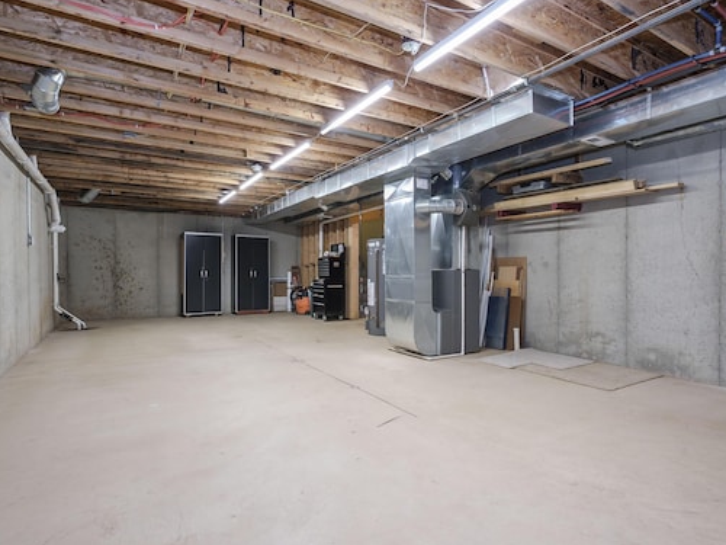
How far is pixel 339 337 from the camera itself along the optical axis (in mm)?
6893

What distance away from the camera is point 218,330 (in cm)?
792

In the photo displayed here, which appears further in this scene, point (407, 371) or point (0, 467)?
point (407, 371)

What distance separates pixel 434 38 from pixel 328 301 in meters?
6.68

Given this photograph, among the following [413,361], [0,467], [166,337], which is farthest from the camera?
[166,337]

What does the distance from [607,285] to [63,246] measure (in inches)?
404

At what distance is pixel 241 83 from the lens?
3.68m

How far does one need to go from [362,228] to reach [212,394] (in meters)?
7.52

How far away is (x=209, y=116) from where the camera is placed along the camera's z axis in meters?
4.51

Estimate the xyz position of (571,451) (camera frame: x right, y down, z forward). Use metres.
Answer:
(1.20, 1.03, 2.42)

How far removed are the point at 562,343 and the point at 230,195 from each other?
6244mm

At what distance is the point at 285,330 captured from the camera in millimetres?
7779

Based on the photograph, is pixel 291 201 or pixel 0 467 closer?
pixel 0 467

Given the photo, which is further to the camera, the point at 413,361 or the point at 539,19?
the point at 413,361

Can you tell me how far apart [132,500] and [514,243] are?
16.4 ft

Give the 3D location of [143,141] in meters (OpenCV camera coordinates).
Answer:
(-2.55, -1.52, 5.33)

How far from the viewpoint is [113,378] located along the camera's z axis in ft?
14.4

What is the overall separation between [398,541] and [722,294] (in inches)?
148

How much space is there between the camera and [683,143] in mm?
3981

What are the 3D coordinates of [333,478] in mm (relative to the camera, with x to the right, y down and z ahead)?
(-143, 1031, 2179)

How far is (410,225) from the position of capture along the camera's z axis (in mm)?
5346

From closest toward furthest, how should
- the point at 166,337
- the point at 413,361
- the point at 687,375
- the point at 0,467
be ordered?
1. the point at 0,467
2. the point at 687,375
3. the point at 413,361
4. the point at 166,337

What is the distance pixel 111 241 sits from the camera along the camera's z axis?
10.2 m
